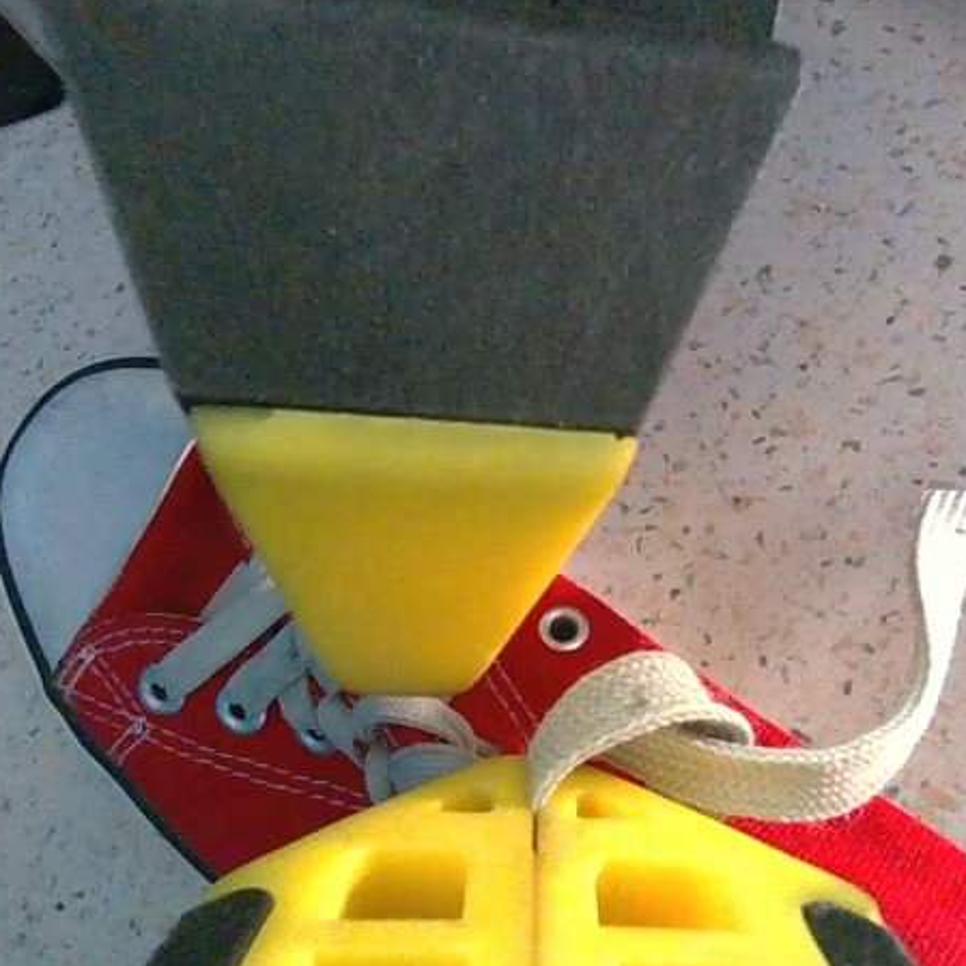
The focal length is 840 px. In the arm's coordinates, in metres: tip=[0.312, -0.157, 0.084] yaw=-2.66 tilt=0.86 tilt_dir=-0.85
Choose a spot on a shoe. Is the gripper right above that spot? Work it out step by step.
Shoe: pixel (173, 661)
Spot straight below the gripper: (638, 816)
Gap right in the picture ~ -0.077 m
Gap up in the picture ~ 0.026 m
Picture right, in the arm's axes = (cos(yaw), sin(yaw)) = (cos(-2.66), sin(-2.66)) = (-0.886, -0.463)
Picture up, in the arm's axes = (-sin(yaw), cos(yaw)) = (0.463, -0.886)
Move = gap right * picture right + gap up * picture up = -0.077 * (-0.886, -0.463) + 0.026 * (0.463, -0.886) = (0.080, 0.013) m
New position = tip + move = (0.312, -0.157) + (0.080, 0.013) = (0.392, -0.144) m
Length of the move = sqrt(0.080**2 + 0.013**2) = 0.081 m
Lined up (within 0.02 m)? 0.081 >= 0.02, so no
